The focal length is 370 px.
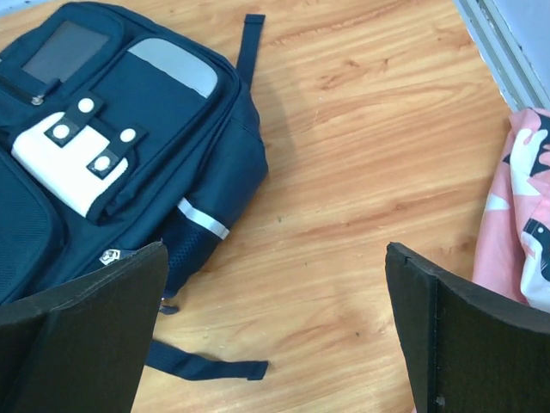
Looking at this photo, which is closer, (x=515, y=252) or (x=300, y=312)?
(x=515, y=252)

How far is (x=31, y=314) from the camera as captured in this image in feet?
0.263

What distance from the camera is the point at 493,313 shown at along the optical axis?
7.6 centimetres

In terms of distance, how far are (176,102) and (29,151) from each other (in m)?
0.140

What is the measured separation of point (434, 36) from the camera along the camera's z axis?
42.1cm

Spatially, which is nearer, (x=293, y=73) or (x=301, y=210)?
(x=301, y=210)

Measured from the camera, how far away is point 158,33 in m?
0.401

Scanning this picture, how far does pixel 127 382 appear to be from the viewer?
115mm

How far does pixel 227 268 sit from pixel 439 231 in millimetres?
216

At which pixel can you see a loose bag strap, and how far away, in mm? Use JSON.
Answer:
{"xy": [196, 366], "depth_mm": 356}

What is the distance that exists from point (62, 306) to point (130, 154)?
267mm

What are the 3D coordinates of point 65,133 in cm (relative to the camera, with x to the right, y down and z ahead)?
(-19.4, -6.7, 34.9)

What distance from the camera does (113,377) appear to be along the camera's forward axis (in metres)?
0.107

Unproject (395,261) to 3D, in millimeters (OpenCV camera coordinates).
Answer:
(44, 20, 134)

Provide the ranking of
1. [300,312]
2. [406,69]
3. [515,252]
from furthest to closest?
[406,69]
[300,312]
[515,252]

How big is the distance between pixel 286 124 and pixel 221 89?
94mm

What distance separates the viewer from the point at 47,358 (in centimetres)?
7.8

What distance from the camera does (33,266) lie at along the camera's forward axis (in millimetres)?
293
